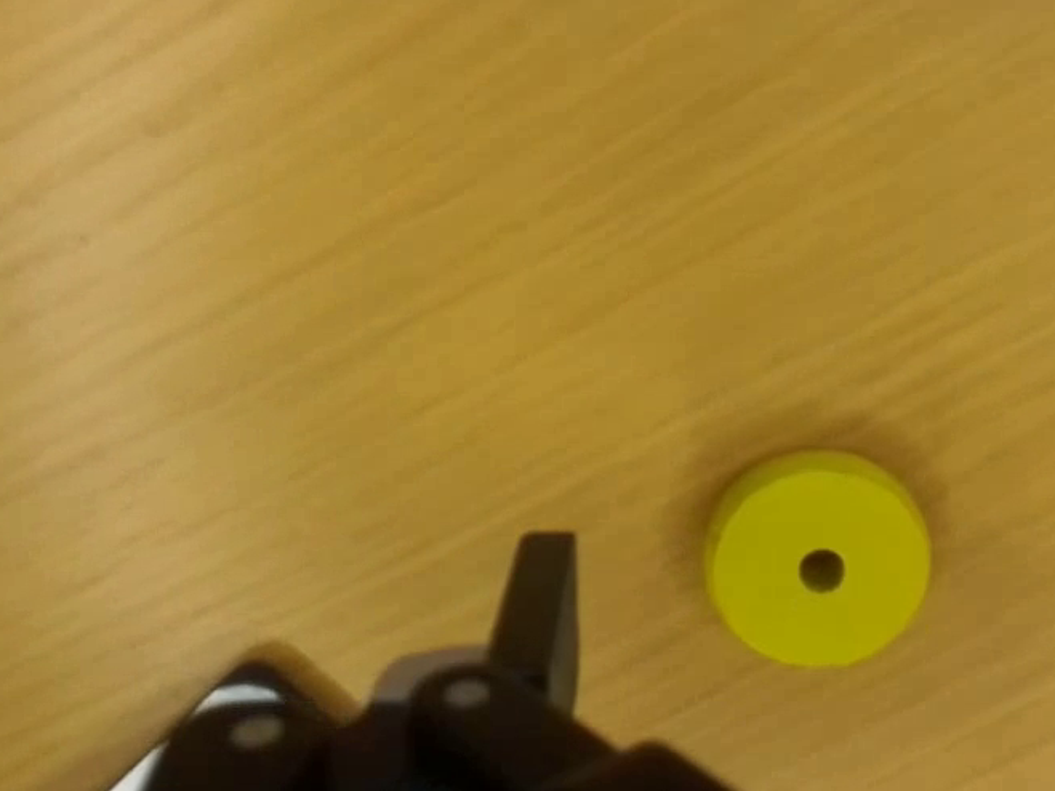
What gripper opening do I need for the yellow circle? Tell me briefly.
Roughly 3.6 cm.
